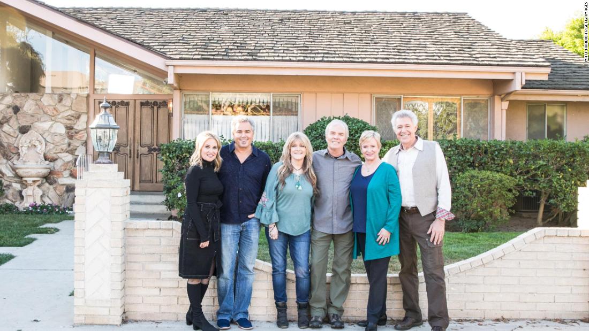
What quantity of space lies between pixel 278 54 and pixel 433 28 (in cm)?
475

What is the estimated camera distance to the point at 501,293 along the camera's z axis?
4.73m

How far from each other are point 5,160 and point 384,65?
28.9ft

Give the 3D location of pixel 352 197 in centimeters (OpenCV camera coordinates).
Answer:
(52, 29, 437)

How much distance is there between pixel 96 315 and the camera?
4430 millimetres

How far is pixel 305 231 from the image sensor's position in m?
4.36

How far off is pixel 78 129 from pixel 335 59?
618 centimetres

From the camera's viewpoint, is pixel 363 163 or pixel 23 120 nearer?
pixel 363 163

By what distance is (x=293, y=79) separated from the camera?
10828 millimetres

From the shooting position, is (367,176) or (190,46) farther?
(190,46)

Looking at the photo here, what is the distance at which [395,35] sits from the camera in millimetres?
11875

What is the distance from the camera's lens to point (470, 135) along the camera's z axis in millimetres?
11211

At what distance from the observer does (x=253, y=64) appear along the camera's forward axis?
988cm

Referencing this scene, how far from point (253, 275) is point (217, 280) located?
33 centimetres

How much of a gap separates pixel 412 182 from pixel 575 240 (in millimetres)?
1849

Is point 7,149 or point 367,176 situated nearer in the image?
point 367,176

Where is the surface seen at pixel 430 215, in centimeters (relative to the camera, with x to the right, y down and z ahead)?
(122, 44, 432)

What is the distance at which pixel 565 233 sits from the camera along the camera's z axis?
475 centimetres

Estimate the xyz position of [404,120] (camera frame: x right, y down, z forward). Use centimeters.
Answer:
(100, -41, 440)

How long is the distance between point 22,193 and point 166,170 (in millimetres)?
4278

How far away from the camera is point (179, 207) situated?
8648 mm
